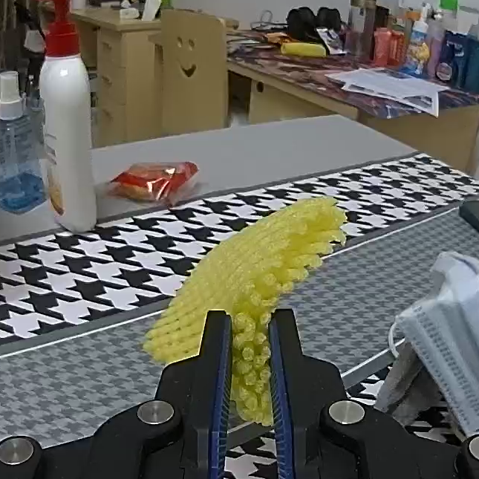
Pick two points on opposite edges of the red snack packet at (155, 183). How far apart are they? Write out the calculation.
True size ≈ 7.6 cm
Edges: (110, 184), (187, 183)
Size in the image = √((187 - 110)² + (184 - 183)²) = 77 px
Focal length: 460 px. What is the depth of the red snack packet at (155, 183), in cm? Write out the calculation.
Depth = focal length × true size / size in the image = 460 × 7.6 / 77 = 45.4 cm
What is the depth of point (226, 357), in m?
0.09
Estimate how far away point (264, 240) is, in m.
0.13
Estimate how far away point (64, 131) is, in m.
0.33
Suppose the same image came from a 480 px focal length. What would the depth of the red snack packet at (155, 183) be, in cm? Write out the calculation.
Depth = focal length × true size / size in the image = 480 × 7.6 / 77 = 47.4 cm
